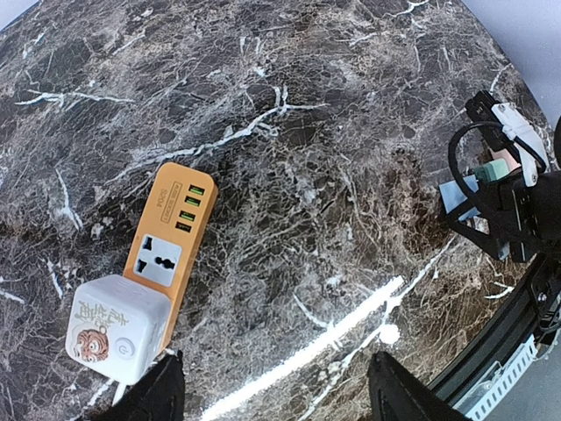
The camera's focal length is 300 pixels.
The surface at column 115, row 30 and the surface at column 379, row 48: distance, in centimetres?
31.3 centimetres.

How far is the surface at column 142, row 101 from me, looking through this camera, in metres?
0.269 metres.

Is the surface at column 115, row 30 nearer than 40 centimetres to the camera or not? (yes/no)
Yes.

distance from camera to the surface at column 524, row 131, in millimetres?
184 millimetres.

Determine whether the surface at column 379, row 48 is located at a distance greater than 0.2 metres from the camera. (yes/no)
Yes.

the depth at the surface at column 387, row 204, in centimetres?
28.1 centimetres.

